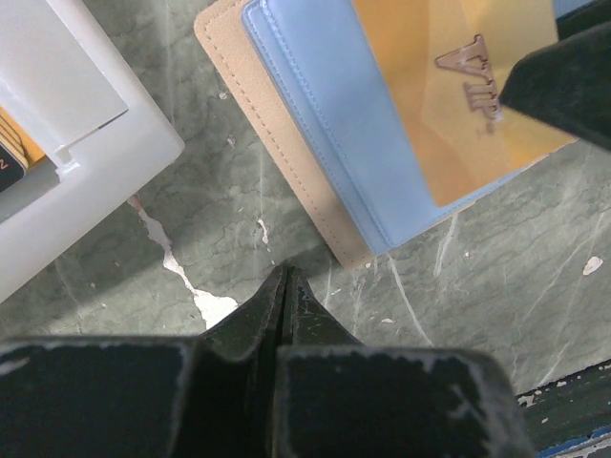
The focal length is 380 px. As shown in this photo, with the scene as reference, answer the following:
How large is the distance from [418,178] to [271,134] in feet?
0.179

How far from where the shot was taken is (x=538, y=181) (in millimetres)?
153

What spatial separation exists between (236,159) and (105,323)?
0.282 ft

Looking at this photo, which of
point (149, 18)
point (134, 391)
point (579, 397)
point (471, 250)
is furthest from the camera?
point (579, 397)

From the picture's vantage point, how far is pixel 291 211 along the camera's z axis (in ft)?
0.462

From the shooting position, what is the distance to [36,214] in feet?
0.231

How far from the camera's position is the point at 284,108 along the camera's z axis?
0.120 meters

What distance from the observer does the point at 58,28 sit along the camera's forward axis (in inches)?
3.02

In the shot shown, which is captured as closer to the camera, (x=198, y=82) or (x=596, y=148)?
(x=198, y=82)

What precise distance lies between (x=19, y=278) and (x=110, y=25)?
0.079 metres

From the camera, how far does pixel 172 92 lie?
11.7cm

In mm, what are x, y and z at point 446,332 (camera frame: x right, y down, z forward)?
(69, 49, 181)

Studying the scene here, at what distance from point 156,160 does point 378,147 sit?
0.072m

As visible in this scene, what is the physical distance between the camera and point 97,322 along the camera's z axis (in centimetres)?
14.8

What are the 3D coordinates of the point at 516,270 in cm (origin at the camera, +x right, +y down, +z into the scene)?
(9.8, 1.8, 17.1)

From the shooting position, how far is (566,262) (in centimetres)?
17.4

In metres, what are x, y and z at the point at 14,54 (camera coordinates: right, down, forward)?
(-0.056, -0.034, 0.071)

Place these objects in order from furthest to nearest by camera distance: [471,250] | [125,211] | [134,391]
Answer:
[471,250] → [125,211] → [134,391]

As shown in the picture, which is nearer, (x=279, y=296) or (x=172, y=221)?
(x=279, y=296)

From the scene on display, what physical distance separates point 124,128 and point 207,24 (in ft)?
0.156

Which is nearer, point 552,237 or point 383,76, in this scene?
point 383,76

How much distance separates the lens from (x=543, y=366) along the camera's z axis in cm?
20.4

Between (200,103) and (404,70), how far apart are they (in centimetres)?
6.5
